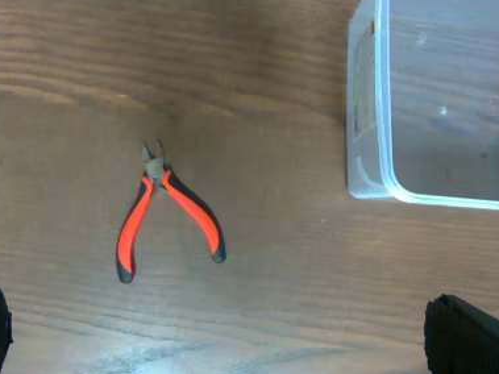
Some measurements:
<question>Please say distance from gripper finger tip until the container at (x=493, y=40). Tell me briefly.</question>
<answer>My estimate: 41.3 centimeters.</answer>
